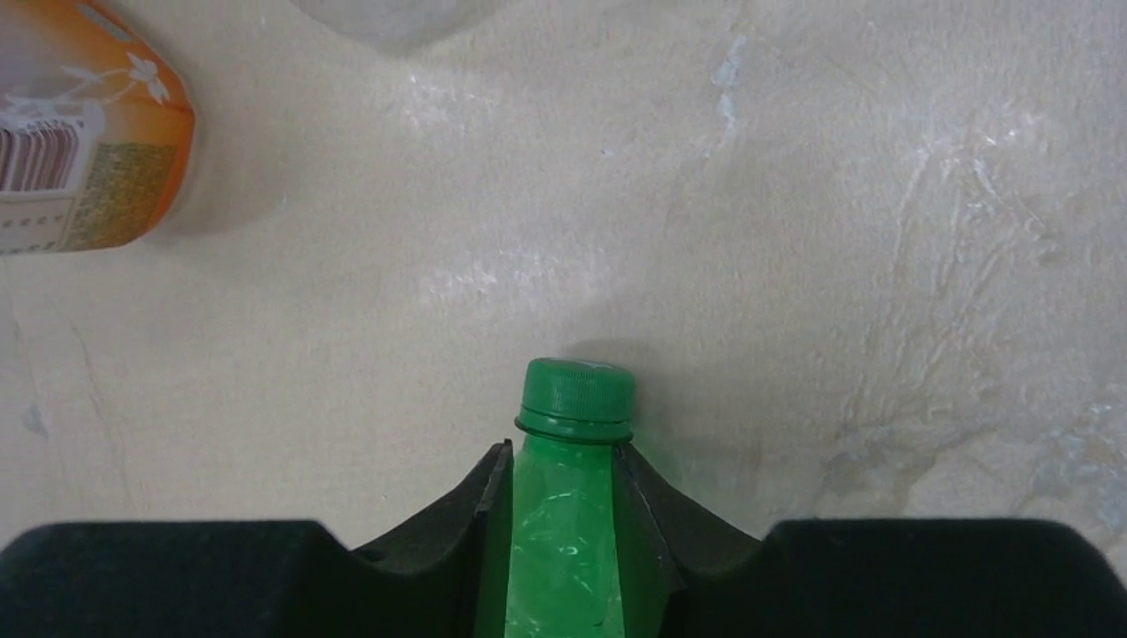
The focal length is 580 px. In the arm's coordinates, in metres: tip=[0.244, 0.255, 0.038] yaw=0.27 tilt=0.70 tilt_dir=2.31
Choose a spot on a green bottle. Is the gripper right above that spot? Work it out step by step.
Green bottle: pixel (577, 404)
Spot straight below the gripper: (564, 467)
Offset right in the picture ~ 0.003 m
Offset up in the picture ~ 0.016 m
Picture right, in the arm's axes = (cos(yaw), sin(yaw)) = (cos(0.27), sin(0.27)) = (0.964, 0.267)
Picture up, in the arm's axes = (-sin(yaw), cos(yaw)) = (-0.267, 0.964)
Move = offset right * picture right + offset up * picture up = 0.003 * (0.964, 0.267) + 0.016 * (-0.267, 0.964) = (-0.001, 0.016) m
Target = tip + move = (0.244, 0.255) + (-0.001, 0.016) = (0.243, 0.271) m
Distance to move = sqrt((-0.001)**2 + 0.016**2) = 0.016 m
Lined up (within 0.02 m)? 0.016 < 0.02, so yes
